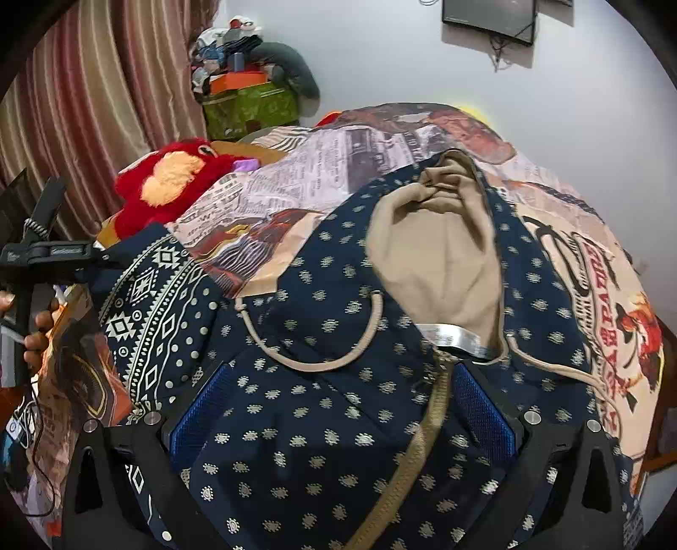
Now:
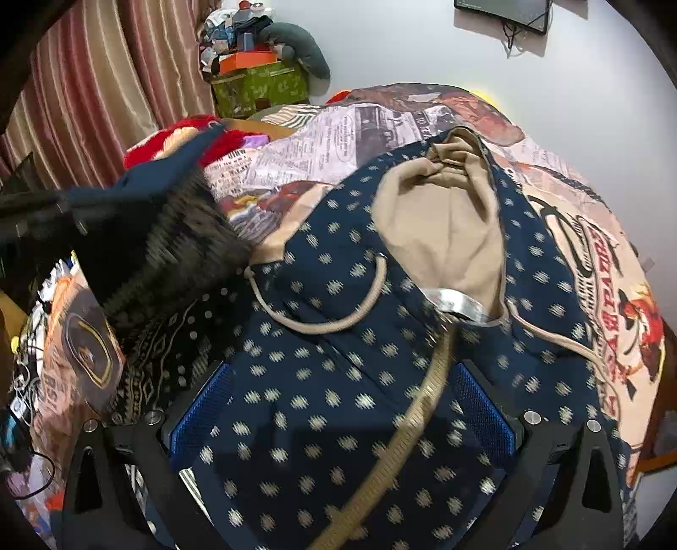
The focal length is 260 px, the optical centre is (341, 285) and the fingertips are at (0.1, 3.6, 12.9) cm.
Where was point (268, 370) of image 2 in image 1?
[265, 408]
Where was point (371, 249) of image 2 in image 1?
[366, 285]
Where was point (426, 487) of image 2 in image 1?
[429, 520]
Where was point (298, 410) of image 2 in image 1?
[297, 447]
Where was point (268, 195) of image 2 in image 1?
[259, 224]
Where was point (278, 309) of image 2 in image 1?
[272, 344]
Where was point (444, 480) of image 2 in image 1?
[446, 511]
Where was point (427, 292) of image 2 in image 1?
[425, 328]
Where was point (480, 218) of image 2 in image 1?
[476, 246]
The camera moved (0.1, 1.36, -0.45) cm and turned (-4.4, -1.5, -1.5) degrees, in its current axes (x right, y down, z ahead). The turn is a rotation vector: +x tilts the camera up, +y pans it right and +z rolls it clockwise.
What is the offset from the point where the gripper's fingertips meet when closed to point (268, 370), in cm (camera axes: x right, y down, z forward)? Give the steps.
In image 1: (265, 408)
Lens distortion: too large to triangulate
Depth ≈ 20.0 cm
Right of the camera ≈ -6.0 cm
Down from the camera ≈ 7.0 cm
Offset = (right, down, depth) − fingertips = (-6.0, 7.0, 20.0) − (0.1, 3.6, 12.9) = (-6.1, 3.4, 7.1) cm
Is that point where the fingertips would close? no
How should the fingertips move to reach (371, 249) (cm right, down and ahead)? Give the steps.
In image 1: (366, 285)
Lens distortion: small
Corrected for the turn = (366, 285) rotated by (4.4, 1.5, 1.5) degrees = (373, 266)
Shift in y = 266 − 249 = 17 px
Pixels from centre = 266 − 285 = -19 px
Depth = (focal length × move down − pixels from centre × move ahead) ÷ shift = (260 × 1.36 − (-19) × (-0.45)) ÷ 17 = (353.6 − 8.55) ÷ 17 = 345.05 ÷ 17 = 20.3 cm
Right of the camera = (x − centre x) × depth ÷ focal length = (371 − 341) × 20.3 ÷ 260 = 2.3 cm
Down from the camera = (y − centre y) × depth ÷ focal length = (249 − 285) × 20.3 ÷ 260 = -2.8 cm
Offset = (right, down, depth) − fingertips = (2.3, -2.8, 20.3) − (0.1, 3.6, 12.9) = (2.2, -6.4, 7.4) cm
Is that point where the fingertips would close? no
